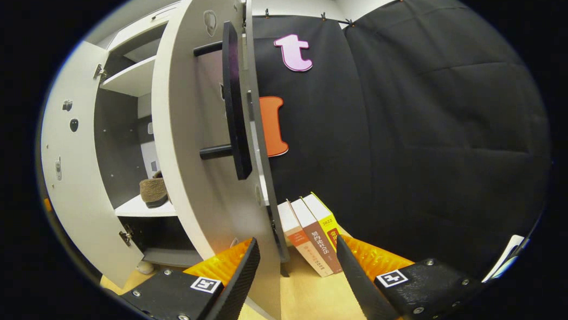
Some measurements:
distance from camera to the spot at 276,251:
15 inches
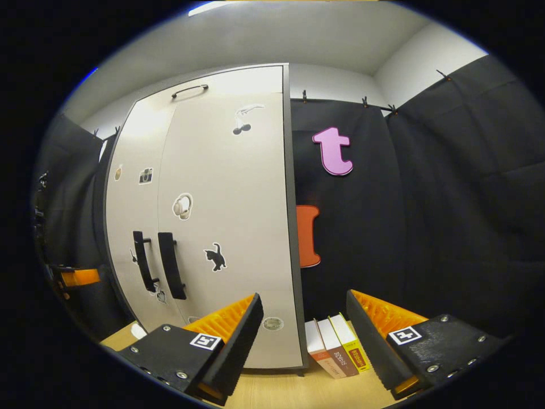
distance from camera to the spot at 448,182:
20 inches
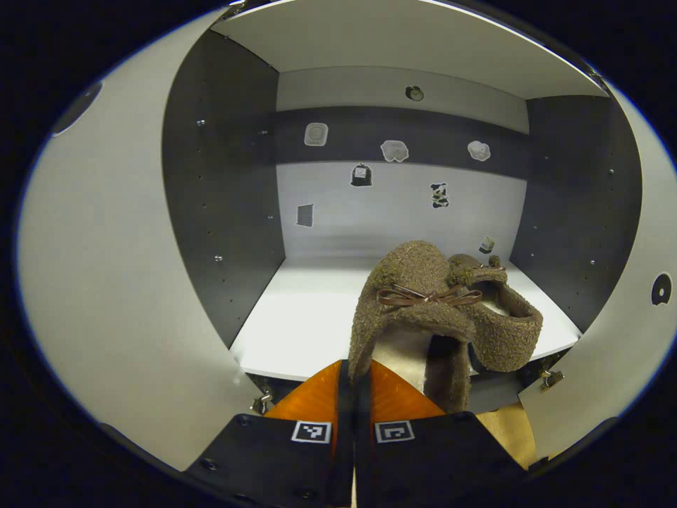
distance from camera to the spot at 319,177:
15 inches
